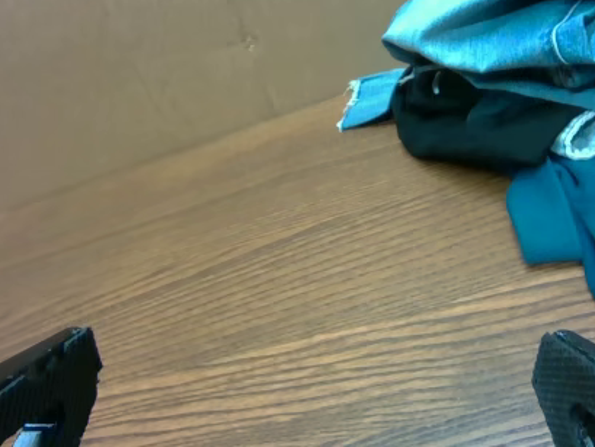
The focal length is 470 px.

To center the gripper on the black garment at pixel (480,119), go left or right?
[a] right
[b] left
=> a
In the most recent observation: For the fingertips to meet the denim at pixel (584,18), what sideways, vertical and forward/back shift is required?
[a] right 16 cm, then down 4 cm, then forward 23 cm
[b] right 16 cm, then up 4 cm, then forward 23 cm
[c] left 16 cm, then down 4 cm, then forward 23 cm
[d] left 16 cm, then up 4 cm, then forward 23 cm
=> b
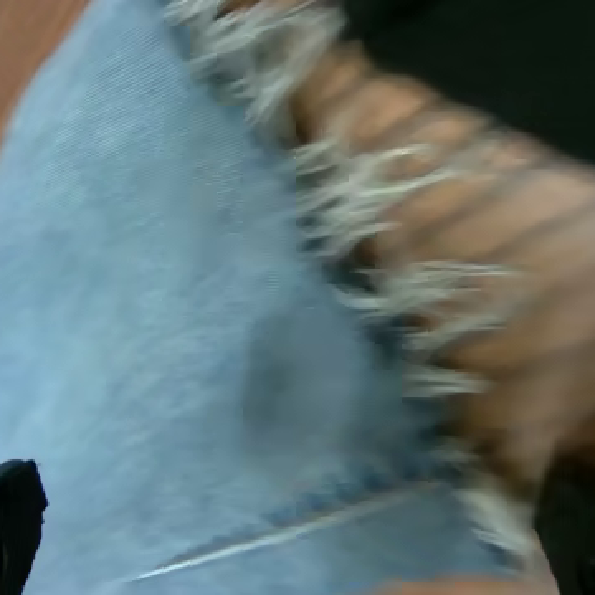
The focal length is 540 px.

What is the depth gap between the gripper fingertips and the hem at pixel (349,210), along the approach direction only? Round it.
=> 3 cm
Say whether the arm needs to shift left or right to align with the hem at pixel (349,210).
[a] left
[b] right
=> b
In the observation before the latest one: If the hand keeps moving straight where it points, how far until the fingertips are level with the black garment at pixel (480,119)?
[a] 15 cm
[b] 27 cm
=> b
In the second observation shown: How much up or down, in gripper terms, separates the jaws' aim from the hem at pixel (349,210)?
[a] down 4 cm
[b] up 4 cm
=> b
